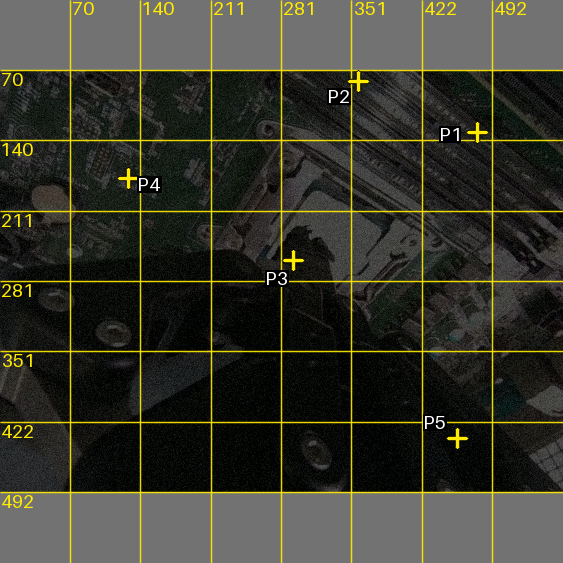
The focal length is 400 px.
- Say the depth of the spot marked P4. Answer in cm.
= 17.5
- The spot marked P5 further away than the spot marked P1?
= no
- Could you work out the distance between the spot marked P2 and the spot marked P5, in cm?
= 12.5
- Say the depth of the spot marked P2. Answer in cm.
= 14.8
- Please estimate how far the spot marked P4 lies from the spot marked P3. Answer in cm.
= 9.0
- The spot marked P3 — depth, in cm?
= 13.8
